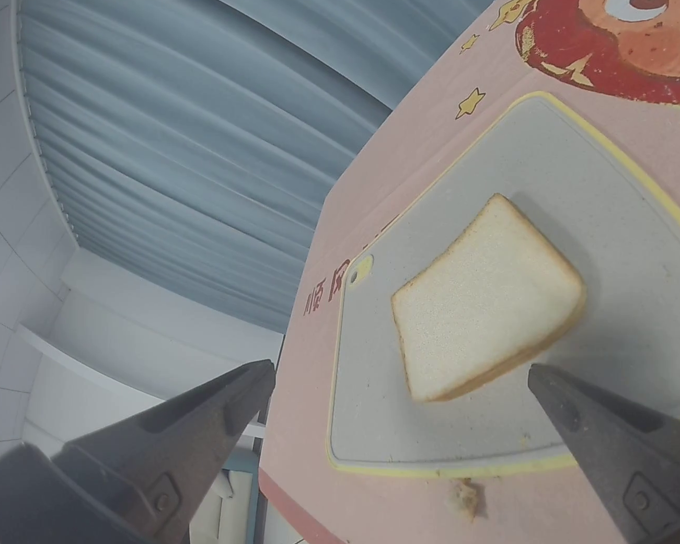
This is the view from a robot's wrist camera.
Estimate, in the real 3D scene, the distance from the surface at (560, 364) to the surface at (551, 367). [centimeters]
Roughly 0.5 centimeters in a straight line.
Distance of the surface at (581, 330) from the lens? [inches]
Around 2.8 inches.
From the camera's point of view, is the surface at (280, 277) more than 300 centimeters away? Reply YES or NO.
NO.
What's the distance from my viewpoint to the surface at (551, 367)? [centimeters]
Close to 7.5 centimeters.
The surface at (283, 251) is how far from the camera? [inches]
71.8 inches.
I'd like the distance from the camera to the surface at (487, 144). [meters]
I'd estimate 0.154 meters.
